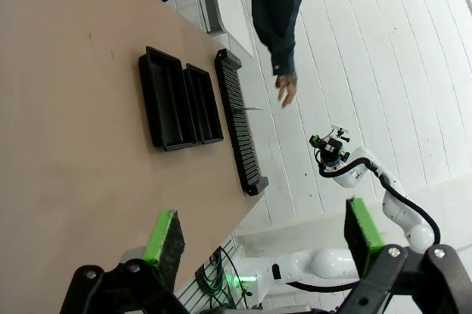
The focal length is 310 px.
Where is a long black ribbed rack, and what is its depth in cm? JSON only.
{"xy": [226, 62], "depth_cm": 101.2}
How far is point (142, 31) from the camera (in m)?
0.550
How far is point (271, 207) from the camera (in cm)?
211.0
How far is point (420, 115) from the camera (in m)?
1.948
